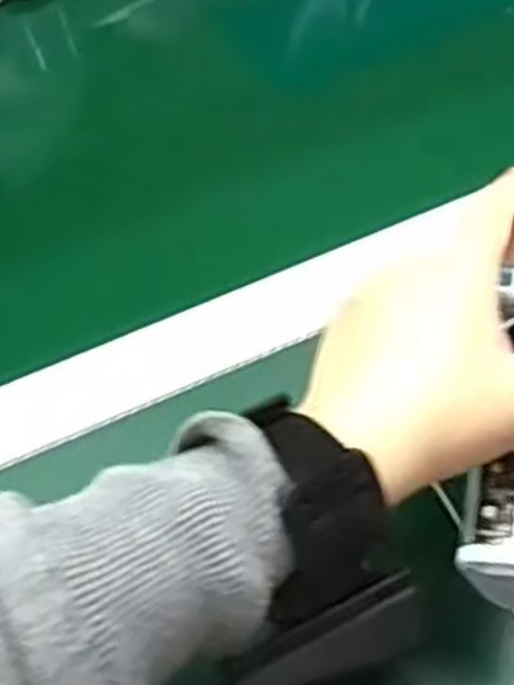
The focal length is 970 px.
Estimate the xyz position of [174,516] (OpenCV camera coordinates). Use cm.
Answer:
(-2.4, 5.0, 28.8)

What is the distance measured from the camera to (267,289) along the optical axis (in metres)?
0.473

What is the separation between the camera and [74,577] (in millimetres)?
271

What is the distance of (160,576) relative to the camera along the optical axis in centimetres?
27.9

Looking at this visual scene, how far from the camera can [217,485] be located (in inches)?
11.65

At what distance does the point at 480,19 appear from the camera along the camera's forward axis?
757mm

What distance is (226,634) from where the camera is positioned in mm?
295

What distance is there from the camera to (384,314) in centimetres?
35.0

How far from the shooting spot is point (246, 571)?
0.949 feet

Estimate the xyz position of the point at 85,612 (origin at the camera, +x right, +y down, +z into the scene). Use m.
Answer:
(-0.047, 0.072, 0.268)

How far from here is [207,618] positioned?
0.288 m

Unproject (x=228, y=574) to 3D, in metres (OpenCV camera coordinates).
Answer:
(-0.009, 0.066, 0.287)
